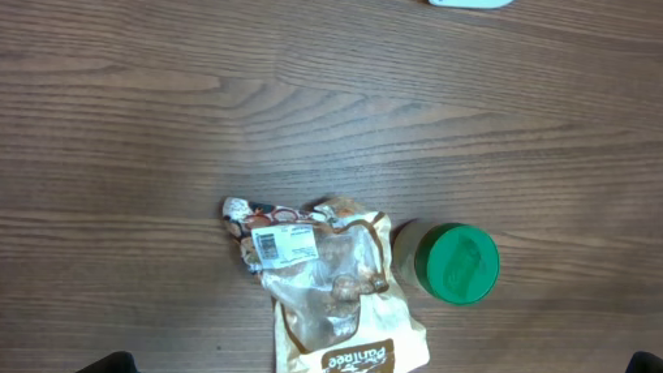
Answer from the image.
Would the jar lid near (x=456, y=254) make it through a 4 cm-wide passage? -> no
